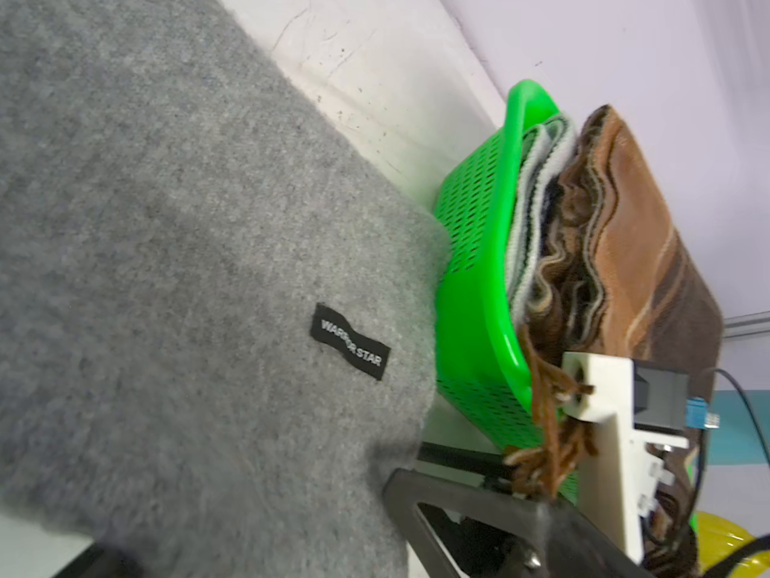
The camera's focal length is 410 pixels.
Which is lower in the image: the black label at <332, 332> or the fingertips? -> the fingertips
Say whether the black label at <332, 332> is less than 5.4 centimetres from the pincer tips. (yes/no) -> no
